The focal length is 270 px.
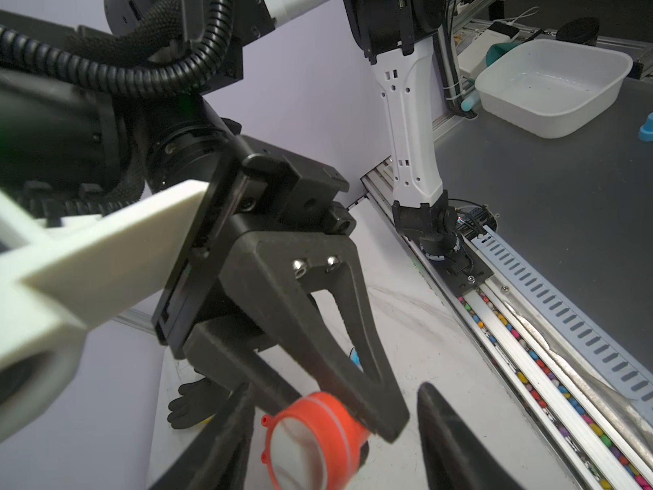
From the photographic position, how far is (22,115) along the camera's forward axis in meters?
0.112

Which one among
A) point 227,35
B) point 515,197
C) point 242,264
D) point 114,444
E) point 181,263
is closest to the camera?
point 242,264

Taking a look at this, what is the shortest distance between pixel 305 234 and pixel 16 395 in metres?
0.088

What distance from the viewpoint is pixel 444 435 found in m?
0.066

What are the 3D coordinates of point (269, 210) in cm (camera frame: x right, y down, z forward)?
(-2.3, -1.4, 11.6)

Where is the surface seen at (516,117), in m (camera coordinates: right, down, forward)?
(0.398, -0.249, 0.552)

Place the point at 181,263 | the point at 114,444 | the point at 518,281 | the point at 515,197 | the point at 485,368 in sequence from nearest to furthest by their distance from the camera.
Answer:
1. the point at 181,263
2. the point at 485,368
3. the point at 518,281
4. the point at 515,197
5. the point at 114,444

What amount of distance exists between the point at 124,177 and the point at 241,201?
0.270 ft

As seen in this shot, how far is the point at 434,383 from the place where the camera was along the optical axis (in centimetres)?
41.2

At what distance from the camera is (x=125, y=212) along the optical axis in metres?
0.083

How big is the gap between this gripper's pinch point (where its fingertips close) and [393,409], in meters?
0.020

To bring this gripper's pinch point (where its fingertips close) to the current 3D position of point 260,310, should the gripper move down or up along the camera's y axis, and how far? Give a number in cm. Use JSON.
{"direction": "up", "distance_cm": 2.9}

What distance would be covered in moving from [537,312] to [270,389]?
0.436 metres

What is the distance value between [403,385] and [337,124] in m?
0.531

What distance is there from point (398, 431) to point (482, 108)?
0.766m

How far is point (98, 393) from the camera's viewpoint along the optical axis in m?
0.643

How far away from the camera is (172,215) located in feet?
0.318

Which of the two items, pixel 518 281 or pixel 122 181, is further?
pixel 518 281

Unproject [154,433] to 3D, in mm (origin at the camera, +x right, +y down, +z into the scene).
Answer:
(-401, 413, 666)

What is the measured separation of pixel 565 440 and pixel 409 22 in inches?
18.71

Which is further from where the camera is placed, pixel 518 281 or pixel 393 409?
pixel 518 281

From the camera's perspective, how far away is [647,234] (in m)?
0.363

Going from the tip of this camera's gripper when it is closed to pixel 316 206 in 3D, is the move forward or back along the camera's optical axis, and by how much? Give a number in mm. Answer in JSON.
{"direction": "forward", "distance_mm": 29}

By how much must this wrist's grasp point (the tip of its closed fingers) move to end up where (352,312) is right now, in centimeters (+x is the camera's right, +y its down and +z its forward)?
(0.7, -2.1, 2.8)

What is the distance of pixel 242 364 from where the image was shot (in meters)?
0.105

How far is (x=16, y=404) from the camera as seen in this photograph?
6.7 centimetres

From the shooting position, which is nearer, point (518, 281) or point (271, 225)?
point (271, 225)
